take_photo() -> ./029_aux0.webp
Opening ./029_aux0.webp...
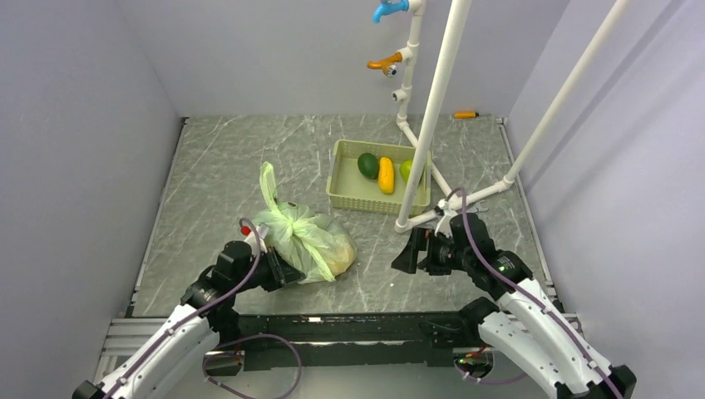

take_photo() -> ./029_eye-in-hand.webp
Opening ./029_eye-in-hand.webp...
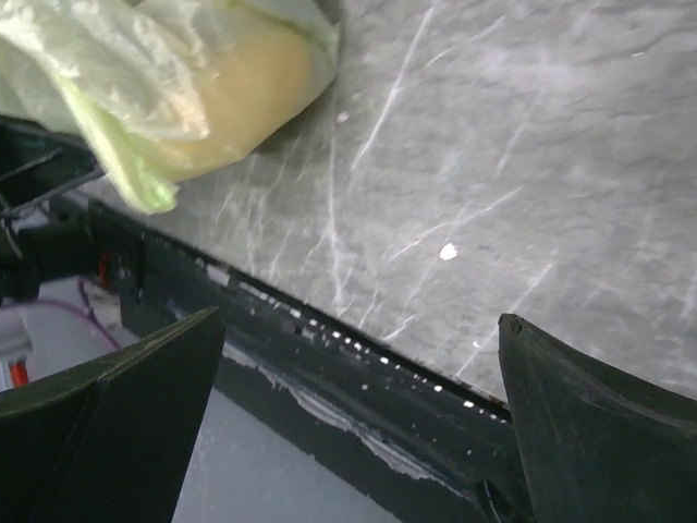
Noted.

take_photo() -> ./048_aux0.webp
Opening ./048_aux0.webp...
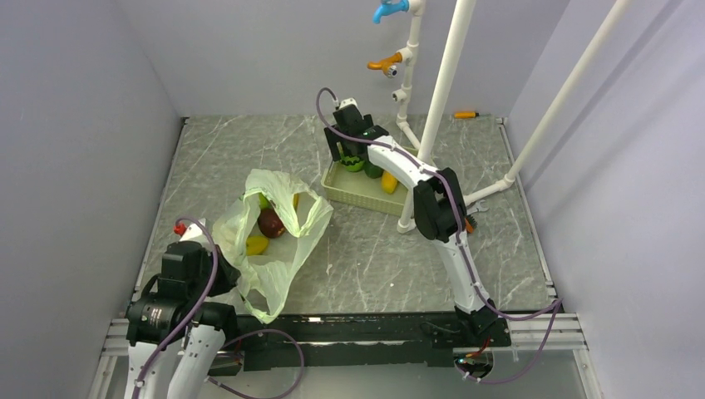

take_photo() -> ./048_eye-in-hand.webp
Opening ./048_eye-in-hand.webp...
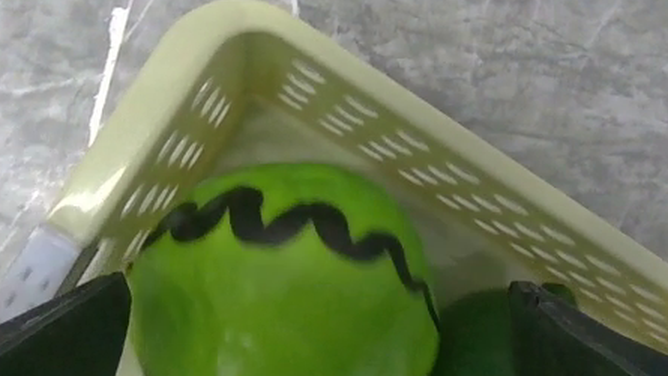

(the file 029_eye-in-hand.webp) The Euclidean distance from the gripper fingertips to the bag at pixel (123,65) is 20 cm.
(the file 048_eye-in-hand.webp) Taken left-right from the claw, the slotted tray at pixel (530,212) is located 5 cm right.
